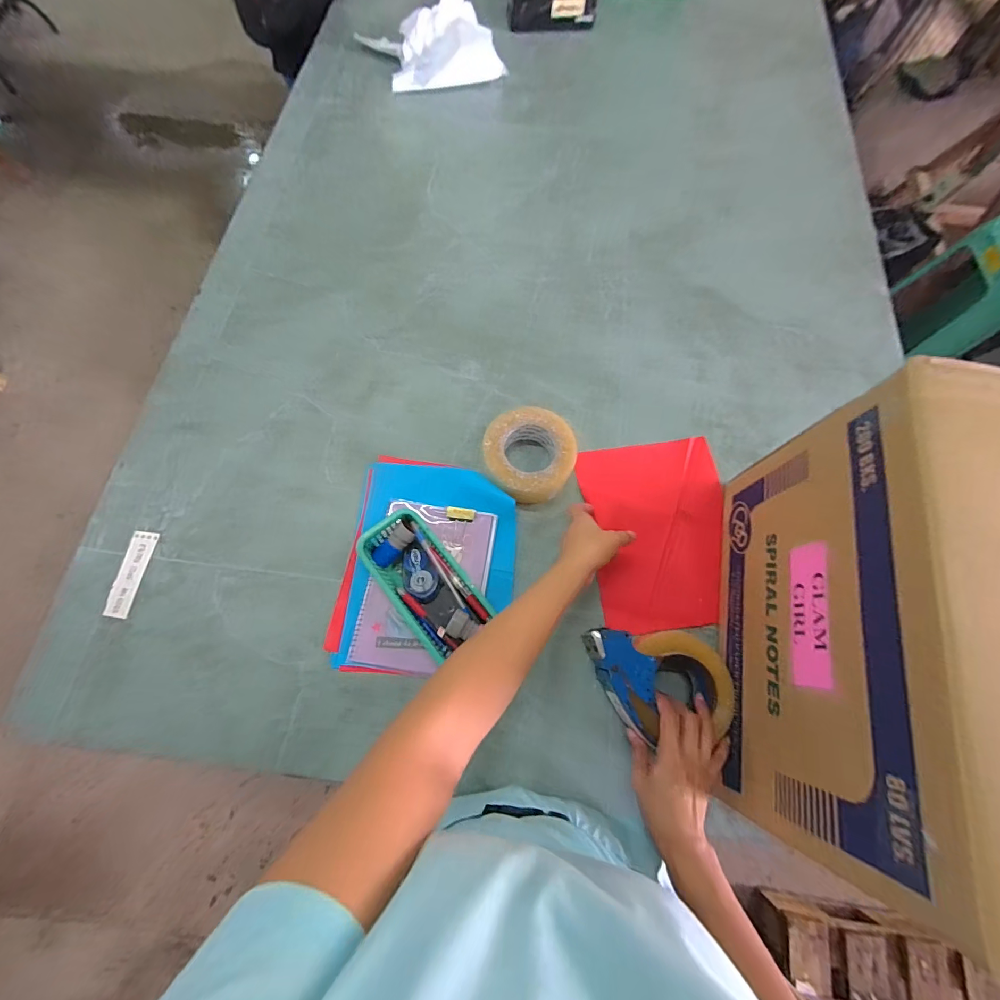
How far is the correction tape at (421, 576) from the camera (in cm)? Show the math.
Opposite edges: (406, 551), (433, 599)
Real size ≈ 7.0 cm
Apparent size = √((433 − 406)² + (599 − 551)²) = 55 px
Focal length ≈ 420 px
Depth = focal length × real size ÷ apparent size = 420 × 7.0 ÷ 55 = 53.5 cm
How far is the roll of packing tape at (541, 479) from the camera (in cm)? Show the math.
Opposite edges: (530, 406), (530, 505)
Real size ≈ 14.2 cm
Apparent size = 505 − 406 = 99 px
Depth = focal length × real size ÷ apparent size = 420 × 14.2 ÷ 99 = 60.2 cm
